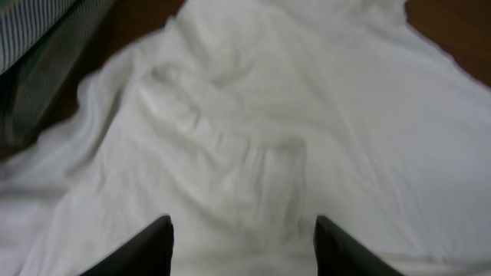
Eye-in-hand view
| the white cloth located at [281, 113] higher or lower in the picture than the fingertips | higher |
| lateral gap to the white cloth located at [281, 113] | right by 0.035 meters |
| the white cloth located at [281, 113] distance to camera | 0.241 meters |
